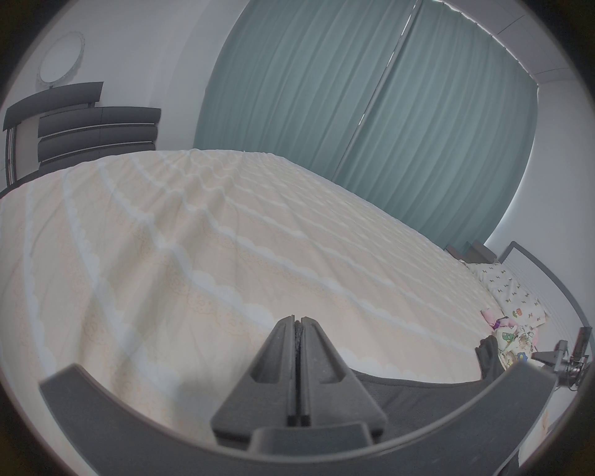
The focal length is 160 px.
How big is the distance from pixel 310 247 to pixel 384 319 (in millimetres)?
141

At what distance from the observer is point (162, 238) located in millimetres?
137

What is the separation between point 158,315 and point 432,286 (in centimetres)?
49.1

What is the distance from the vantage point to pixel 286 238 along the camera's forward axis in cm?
23.2

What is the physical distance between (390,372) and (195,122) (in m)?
2.33

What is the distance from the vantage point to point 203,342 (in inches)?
3.42

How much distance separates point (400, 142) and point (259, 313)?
1473 millimetres

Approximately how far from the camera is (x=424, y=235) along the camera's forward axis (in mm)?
1252

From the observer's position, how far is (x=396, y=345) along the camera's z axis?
142 millimetres

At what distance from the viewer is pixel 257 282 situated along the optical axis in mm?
149

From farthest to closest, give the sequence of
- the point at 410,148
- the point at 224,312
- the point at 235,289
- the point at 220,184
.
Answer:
the point at 410,148 > the point at 220,184 > the point at 235,289 > the point at 224,312

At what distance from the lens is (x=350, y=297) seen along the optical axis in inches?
7.14

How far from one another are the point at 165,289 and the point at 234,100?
1936mm

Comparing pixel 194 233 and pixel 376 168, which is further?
pixel 376 168

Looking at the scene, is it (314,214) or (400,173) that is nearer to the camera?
(314,214)

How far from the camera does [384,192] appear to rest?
122.1 cm

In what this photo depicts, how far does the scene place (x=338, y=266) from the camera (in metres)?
0.23

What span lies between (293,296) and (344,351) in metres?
0.07

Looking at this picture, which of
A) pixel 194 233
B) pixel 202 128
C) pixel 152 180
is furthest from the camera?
pixel 202 128

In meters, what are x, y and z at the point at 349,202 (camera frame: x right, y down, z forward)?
(0.227, -0.153, 0.667)

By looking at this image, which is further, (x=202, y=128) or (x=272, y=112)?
(x=202, y=128)

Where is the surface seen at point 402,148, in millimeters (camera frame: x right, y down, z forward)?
(836, -708, 1025)

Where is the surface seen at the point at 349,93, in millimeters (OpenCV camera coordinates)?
(425, -1159, 979)
